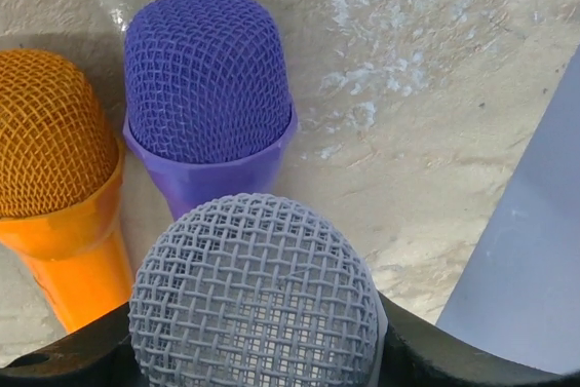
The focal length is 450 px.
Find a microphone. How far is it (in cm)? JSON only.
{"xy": [211, 119], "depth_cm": 10.9}
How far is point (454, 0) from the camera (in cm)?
14.2
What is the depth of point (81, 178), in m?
0.123
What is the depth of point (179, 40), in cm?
10.5
